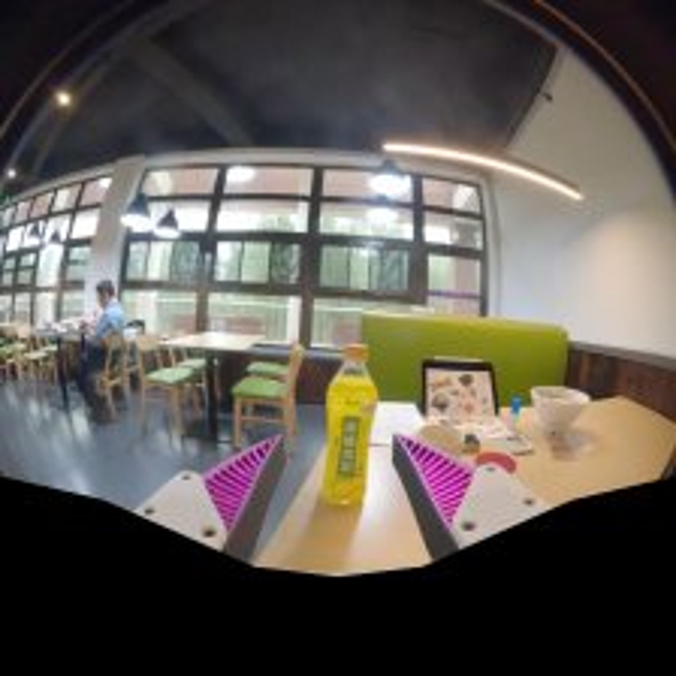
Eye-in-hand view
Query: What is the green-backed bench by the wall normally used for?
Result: It is normally used for sitting on.
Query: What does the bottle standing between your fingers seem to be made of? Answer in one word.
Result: Plastic
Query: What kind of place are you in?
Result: You are in a cafe or canteen-style dining area with tables, chairs and big windows.
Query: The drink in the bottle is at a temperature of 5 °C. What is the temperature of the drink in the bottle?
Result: 5 °C
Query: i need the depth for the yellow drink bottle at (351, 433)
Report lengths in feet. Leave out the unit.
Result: 1.0
